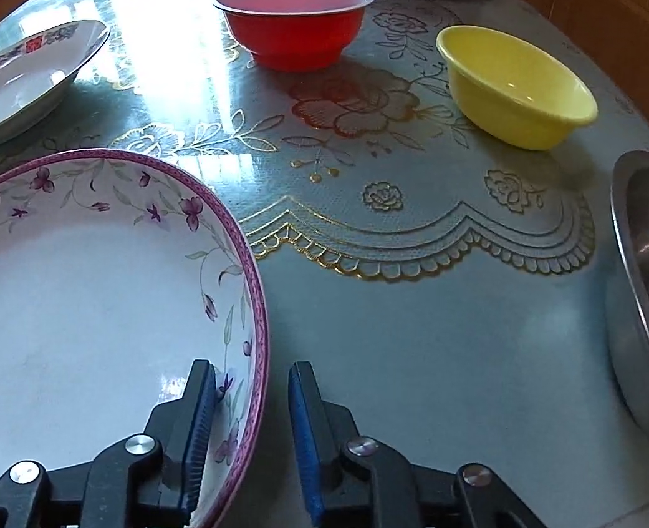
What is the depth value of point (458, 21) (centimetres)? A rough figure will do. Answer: 34 centimetres.
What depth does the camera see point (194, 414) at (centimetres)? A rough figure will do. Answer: 9 centimetres.
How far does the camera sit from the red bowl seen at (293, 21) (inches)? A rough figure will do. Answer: 8 inches.
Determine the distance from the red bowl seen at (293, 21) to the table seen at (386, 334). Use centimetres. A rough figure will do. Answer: 18 centimetres.
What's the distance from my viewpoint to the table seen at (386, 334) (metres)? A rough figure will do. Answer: 0.14 metres.
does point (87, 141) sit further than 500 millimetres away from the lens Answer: No.
